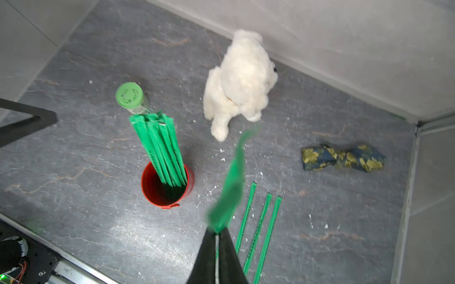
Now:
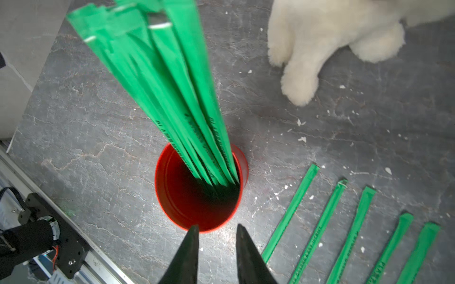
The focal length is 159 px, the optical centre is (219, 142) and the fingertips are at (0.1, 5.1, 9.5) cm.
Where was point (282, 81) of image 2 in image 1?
[211, 128]
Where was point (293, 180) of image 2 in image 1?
[219, 183]
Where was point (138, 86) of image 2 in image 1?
[147, 138]
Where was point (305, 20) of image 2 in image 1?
[216, 105]
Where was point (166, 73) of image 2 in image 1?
[161, 135]
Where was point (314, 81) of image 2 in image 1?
[226, 130]
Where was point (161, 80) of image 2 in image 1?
[159, 138]
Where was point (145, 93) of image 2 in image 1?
[149, 140]
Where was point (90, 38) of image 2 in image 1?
[133, 122]
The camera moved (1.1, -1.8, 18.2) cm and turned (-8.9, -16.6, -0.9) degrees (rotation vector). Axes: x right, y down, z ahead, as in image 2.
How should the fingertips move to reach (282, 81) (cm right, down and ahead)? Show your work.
Match in image 1: (211, 128)
Lens distortion: small
Without the rotation = (211, 128) rotated by (8.9, 16.6, 0.9) degrees = (259, 102)
Parallax in x = 259 - 282 = -23 px
Pixels from centre = 259 - 219 = 40 px
Depth = (focal length × move right - pixels from centre × move ahead) / parallax = (159 × 1.1 - 40 × 18.2) / (-23) = (174.9 - 728) / (-23) = -553.1 / (-23) = 24.0 cm
Right of the camera ≈ 9.5 cm
Down from the camera ≈ -8.6 cm
Offset = (right, down, depth) - fingertips = (9.5, -8.6, 24.0) - (0.1, 5.1, 9.5) = (9.4, -13.7, 14.5) cm
Is that point where the fingertips would close? no
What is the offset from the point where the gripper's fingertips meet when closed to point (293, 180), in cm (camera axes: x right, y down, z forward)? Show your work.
Match in image 1: (219, 183)
Lens distortion: small
Without the rotation = (219, 183) rotated by (8.9, 16.6, 0.9) degrees = (265, 159)
Parallax in x = 265 - 293 = -28 px
Pixels from centre = 265 - 219 = 46 px
Depth = (focal length × move right - pixels from centre × move ahead) / parallax = (159 × 1.1 - 46 × 18.2) / (-28) = (174.9 - 837.2) / (-28) = -662.3 / (-28) = 23.7 cm
Right of the camera ≈ 11.0 cm
Down from the camera ≈ 5.3 cm
Offset = (right, down, depth) - fingertips = (11.0, 5.3, 23.7) - (0.1, 5.1, 9.5) = (10.9, 0.2, 14.2) cm
Is that point where the fingertips would close? no
